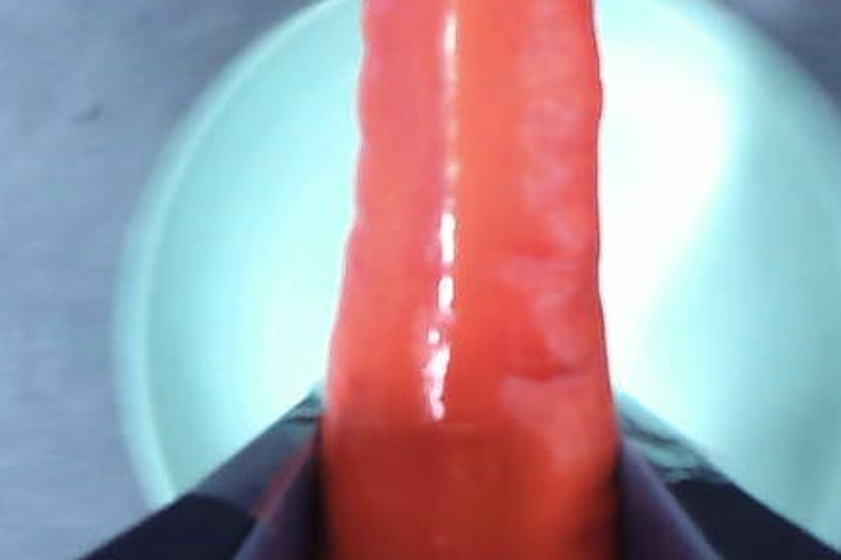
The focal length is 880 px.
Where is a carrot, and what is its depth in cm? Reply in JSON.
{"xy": [470, 421], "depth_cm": 9.7}
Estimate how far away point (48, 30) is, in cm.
31.4
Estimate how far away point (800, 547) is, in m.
0.088
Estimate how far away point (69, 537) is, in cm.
27.6
